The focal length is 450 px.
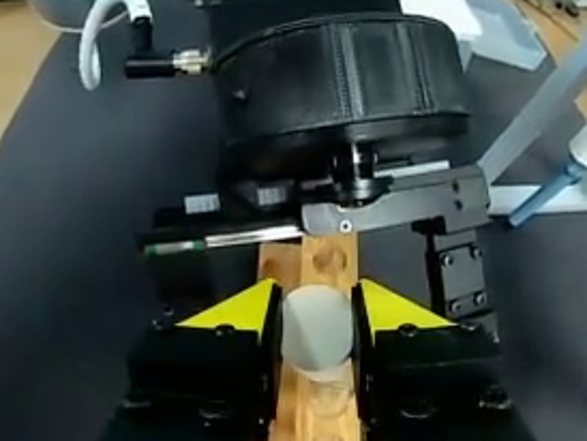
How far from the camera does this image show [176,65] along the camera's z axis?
16.2cm

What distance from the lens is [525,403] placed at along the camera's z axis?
0.31m

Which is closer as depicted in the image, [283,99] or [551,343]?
[283,99]

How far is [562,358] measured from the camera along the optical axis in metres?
0.32

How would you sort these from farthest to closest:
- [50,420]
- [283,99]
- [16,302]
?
[16,302] > [50,420] > [283,99]

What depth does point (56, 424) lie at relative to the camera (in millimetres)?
290

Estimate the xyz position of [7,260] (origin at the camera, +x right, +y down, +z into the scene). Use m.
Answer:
(-0.261, 0.050, 0.357)

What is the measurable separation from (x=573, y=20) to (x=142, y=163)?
8.015ft

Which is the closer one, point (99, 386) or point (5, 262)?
point (99, 386)

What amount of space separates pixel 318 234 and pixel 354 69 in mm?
77

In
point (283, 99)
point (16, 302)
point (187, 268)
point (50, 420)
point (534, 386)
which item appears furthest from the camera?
point (16, 302)

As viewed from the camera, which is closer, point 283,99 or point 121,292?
point 283,99

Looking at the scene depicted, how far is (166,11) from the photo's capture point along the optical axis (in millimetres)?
551

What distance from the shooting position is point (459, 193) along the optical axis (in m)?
0.16

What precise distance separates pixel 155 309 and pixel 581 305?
0.37 m

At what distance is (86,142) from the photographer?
0.43 m

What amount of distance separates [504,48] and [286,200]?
1.461 ft

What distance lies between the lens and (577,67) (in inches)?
9.75

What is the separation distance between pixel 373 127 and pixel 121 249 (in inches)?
12.94

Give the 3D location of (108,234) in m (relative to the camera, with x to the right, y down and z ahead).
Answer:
(-0.164, 0.018, 0.380)

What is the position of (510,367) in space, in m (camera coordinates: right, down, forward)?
(0.170, 0.128, 0.325)

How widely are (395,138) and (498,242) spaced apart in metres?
0.33

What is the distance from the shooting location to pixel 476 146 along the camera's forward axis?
0.44 m
